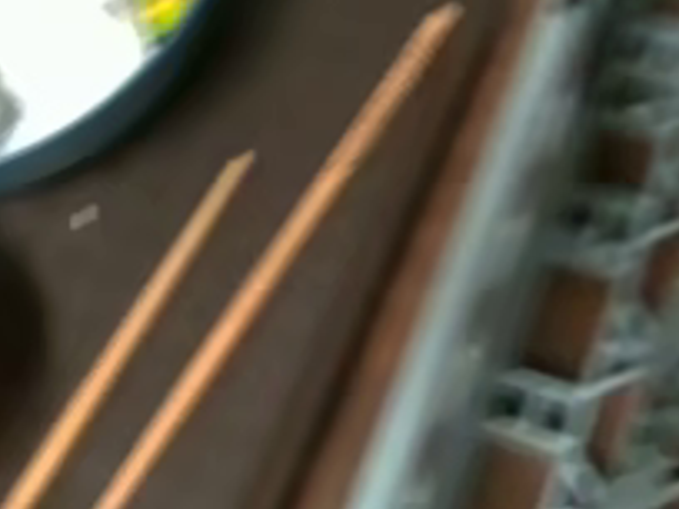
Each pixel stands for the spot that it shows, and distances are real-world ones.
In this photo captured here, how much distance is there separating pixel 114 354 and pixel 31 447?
1.60 inches

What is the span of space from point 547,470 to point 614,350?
0.042 m

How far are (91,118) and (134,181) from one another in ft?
0.148

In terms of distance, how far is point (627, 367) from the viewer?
32.9 centimetres

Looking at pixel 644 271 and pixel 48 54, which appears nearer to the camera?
pixel 644 271

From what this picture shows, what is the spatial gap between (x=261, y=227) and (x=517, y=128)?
12.7 centimetres

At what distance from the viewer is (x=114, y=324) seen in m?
0.365

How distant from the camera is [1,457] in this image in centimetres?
35.1

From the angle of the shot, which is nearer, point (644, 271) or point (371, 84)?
point (644, 271)

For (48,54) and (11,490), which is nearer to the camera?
(11,490)

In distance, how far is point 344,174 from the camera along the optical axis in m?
0.376

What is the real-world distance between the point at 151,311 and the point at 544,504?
0.143 m

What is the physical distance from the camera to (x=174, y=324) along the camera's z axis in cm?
36.2

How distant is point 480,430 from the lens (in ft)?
1.046

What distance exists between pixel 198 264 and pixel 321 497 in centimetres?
9.2

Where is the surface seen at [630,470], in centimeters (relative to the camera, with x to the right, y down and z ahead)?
(8.6, 6.4, 31.4)

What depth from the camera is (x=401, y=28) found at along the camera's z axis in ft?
1.312

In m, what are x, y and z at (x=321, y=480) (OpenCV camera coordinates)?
(-0.006, 0.071, 0.334)

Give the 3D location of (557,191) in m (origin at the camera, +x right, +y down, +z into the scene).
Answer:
(0.066, -0.019, 0.332)

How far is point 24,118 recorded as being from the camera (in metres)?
0.383

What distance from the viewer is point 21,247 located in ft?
1.252
